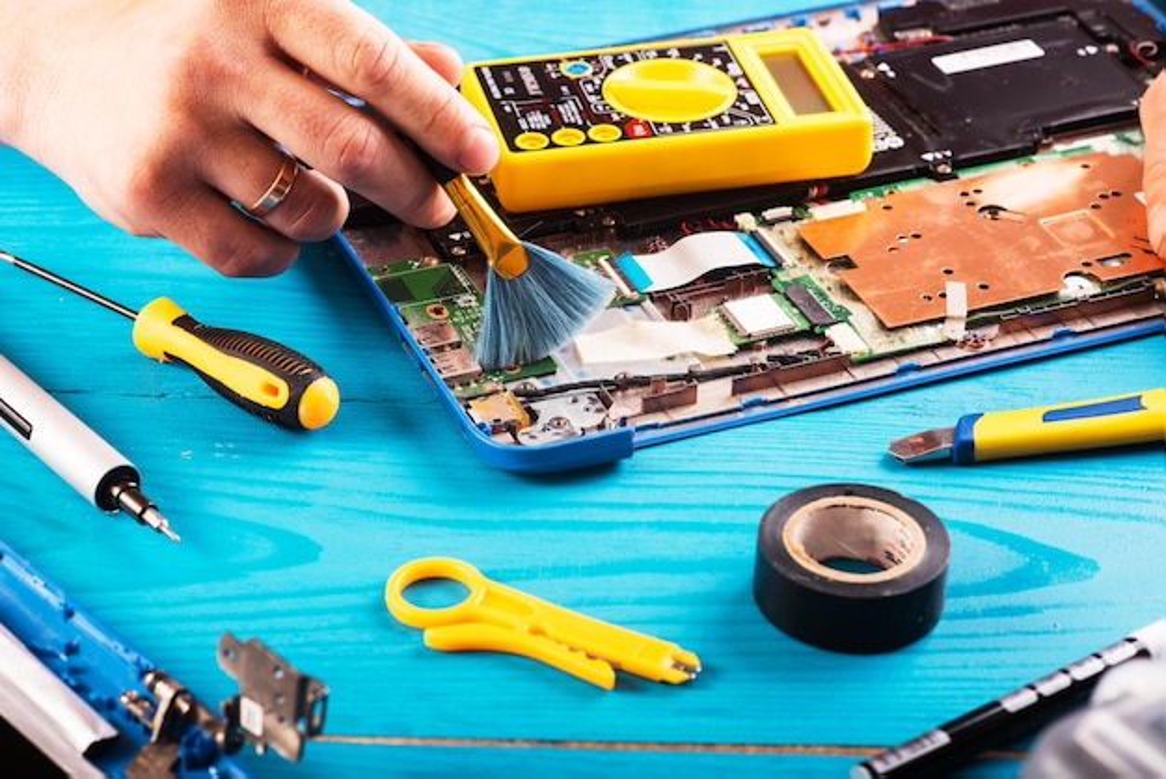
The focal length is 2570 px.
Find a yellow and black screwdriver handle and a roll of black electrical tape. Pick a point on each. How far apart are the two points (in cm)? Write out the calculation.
Yellow and black screwdriver handle: pixel (241, 366), depth: about 80.1 cm
Roll of black electrical tape: pixel (831, 560), depth: about 75.6 cm
Offset in the image plane: about 18.9 cm
Depth offset = 80.1 - 75.6 = 4.5 cm
Distance = sqrt(offset in the image plane^2 + depth offset^2) = sqrt(18.9^2 + 4.5^2) = 19.4 cm
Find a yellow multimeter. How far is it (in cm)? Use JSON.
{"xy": [671, 118], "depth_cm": 89.2}
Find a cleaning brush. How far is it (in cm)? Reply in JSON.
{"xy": [522, 284], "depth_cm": 82.3}
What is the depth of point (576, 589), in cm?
74.8
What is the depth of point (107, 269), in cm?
88.3
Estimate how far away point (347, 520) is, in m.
0.774
